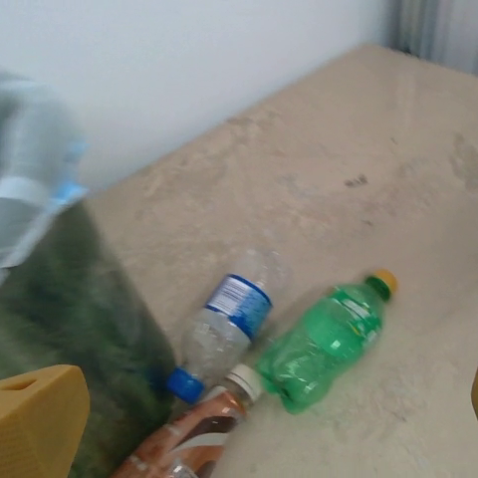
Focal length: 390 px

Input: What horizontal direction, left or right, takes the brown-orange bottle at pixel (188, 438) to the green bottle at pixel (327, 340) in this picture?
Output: right
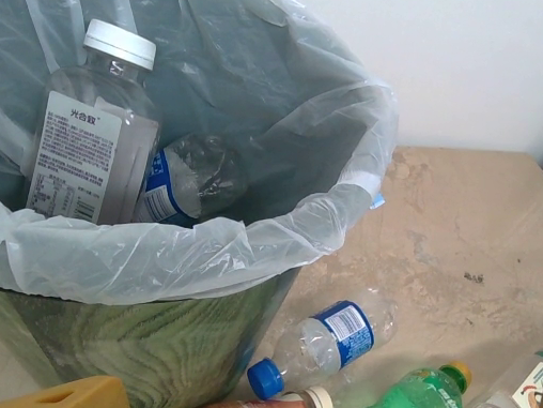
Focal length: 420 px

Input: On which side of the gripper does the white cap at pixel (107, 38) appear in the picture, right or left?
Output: left
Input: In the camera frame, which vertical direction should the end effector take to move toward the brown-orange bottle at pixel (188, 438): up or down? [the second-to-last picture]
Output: down
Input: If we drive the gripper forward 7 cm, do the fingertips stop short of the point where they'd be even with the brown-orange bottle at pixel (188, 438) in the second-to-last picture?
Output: yes
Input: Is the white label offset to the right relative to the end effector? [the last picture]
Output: no
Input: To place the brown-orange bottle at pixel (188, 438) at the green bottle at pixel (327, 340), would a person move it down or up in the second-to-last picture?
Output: up
